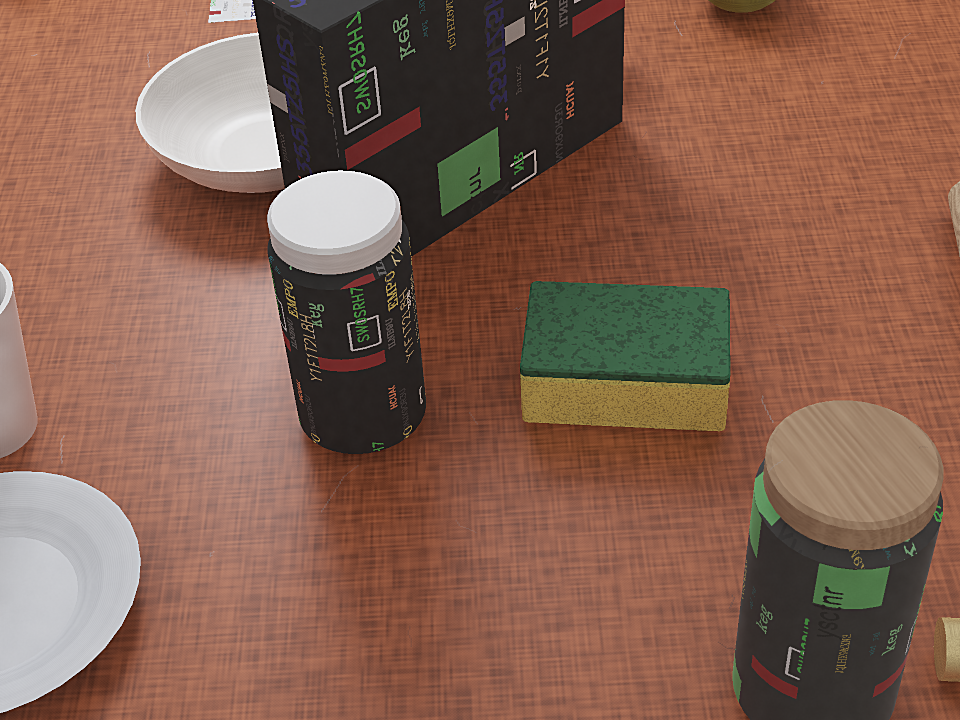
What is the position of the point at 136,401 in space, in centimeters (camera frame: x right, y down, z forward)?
(-17.9, 2.2, 79.6)

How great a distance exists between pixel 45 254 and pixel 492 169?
26.4 cm

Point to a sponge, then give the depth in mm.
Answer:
[626, 355], 747 mm

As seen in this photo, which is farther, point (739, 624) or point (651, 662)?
point (651, 662)

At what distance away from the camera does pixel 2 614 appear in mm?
696

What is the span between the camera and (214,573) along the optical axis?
71.2 cm

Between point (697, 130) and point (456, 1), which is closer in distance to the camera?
point (456, 1)

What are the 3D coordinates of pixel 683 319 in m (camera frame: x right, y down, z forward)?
(0.102, -0.020, 0.764)

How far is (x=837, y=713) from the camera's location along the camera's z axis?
603mm

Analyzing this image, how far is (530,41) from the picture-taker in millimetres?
850

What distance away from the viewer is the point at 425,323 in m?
0.829

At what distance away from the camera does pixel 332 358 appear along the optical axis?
2.326ft

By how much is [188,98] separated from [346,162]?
0.697 ft

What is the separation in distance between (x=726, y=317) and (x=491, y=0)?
0.211m

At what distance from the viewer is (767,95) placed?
966mm

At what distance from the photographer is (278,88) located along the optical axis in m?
0.794

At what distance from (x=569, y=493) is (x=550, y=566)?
45 millimetres
